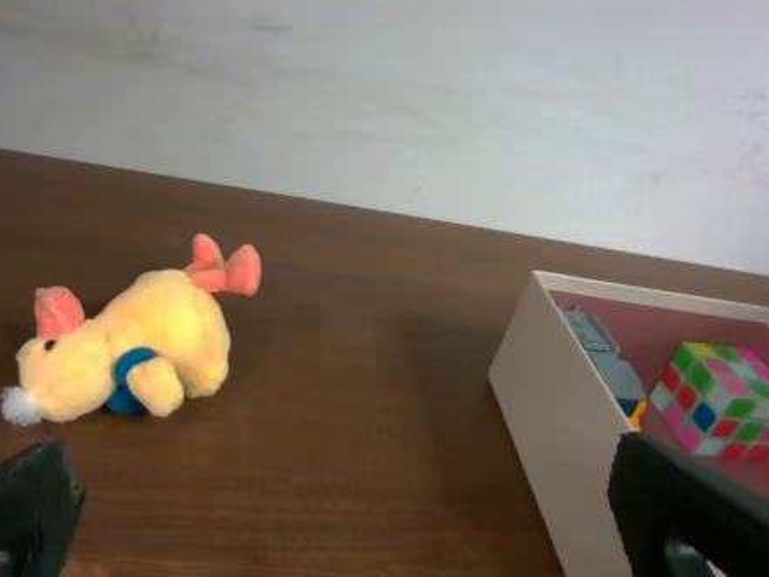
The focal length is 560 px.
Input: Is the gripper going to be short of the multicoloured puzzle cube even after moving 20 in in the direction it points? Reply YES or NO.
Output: NO
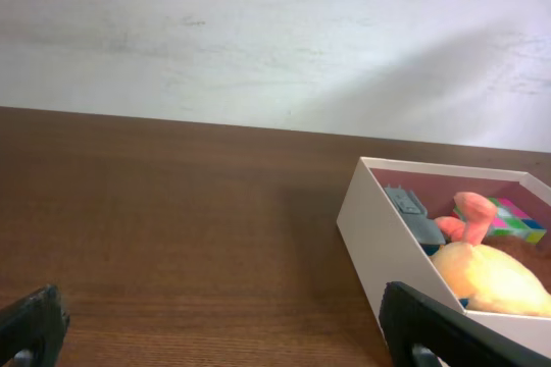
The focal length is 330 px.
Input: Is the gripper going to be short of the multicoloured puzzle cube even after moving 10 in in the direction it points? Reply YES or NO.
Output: NO
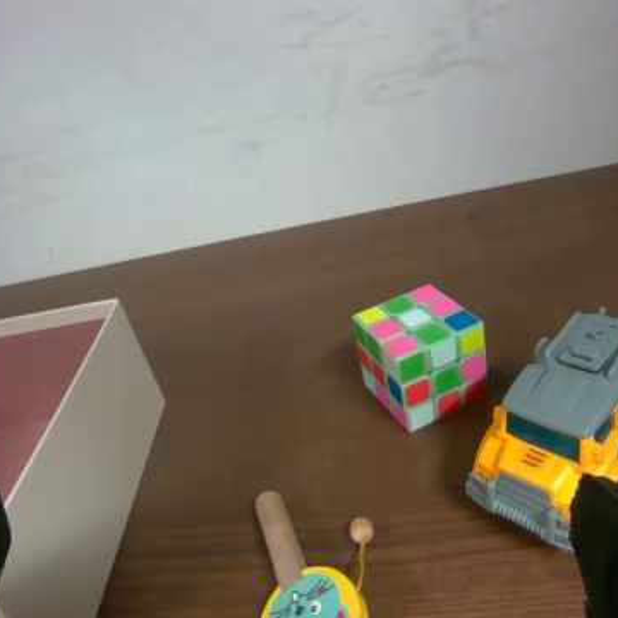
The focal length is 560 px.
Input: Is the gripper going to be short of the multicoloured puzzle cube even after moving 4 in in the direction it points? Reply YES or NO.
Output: YES
